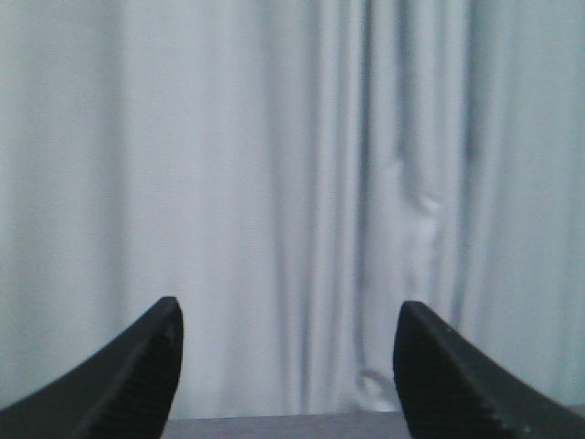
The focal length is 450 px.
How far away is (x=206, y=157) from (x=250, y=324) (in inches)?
8.48

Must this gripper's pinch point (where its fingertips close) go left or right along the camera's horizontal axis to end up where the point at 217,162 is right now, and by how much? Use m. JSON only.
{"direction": "left", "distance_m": 0.089}

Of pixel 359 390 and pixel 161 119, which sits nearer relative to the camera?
pixel 161 119

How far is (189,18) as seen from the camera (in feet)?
1.728

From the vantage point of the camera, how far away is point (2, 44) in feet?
1.471

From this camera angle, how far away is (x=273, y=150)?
0.562 m

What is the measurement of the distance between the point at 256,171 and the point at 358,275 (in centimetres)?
19.6

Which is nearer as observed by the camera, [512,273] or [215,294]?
[215,294]

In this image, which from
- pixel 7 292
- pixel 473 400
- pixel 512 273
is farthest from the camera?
pixel 512 273

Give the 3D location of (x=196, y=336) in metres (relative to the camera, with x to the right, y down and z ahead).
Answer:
(-0.122, 0.170, 0.569)

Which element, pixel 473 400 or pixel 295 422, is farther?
pixel 295 422

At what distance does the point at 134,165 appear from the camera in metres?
0.545

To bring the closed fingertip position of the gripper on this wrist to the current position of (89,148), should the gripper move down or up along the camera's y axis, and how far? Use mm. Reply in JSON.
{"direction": "up", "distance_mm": 91}

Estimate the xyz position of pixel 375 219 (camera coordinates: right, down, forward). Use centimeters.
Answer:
(10.6, 2.4, 57.9)

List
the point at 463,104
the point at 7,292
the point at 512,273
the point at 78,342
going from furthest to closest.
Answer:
the point at 512,273 > the point at 463,104 > the point at 78,342 > the point at 7,292

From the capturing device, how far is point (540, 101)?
0.635 meters

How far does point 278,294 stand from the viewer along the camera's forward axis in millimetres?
581

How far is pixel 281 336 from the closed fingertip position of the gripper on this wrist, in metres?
0.497

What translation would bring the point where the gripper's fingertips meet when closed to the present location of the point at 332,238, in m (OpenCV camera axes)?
(0.050, 0.014, 0.451)

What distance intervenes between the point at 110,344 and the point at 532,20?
26.81 inches

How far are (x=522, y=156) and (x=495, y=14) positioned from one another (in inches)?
7.92

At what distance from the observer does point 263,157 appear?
0.548 metres

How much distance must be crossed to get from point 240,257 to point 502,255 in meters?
0.405

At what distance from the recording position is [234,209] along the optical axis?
0.539 metres

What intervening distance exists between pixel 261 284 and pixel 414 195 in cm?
23.1

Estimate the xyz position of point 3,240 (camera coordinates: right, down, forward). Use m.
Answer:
(-0.304, 0.042, 0.476)

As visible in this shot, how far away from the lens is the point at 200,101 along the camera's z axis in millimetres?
534
